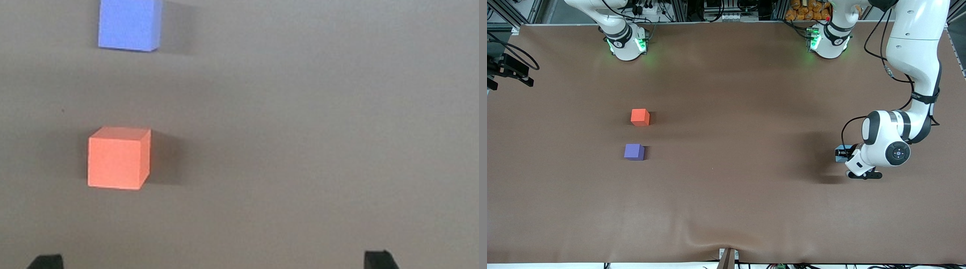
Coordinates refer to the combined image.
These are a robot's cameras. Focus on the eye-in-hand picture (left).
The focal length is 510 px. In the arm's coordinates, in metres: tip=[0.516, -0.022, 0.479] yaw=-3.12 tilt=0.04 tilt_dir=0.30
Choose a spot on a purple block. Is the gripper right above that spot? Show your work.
Purple block: pixel (130, 20)
Going straight down, the gripper lands at: (250, 75)
Offset right in the picture ≈ -0.132 m
Offset up in the picture ≈ 0.072 m
Picture right, in the arm's axes = (cos(yaw), sin(yaw)) = (cos(-3.12), sin(-3.12)) = (-1.000, -0.022)
Picture up, in the arm's axes = (-sin(yaw), cos(yaw)) = (0.022, -1.000)
Move = offset right * picture right + offset up * picture up = -0.132 * (-1.000, -0.022) + 0.072 * (0.022, -1.000) = (0.134, -0.069) m
New position = tip + move = (0.516, -0.022) + (0.134, -0.069) = (0.650, -0.091) m
Length of the move = sqrt(0.134^2 + (-0.069)^2) = 0.151 m
Lined up (within 0.02 m)? 0.151 >= 0.02, so no
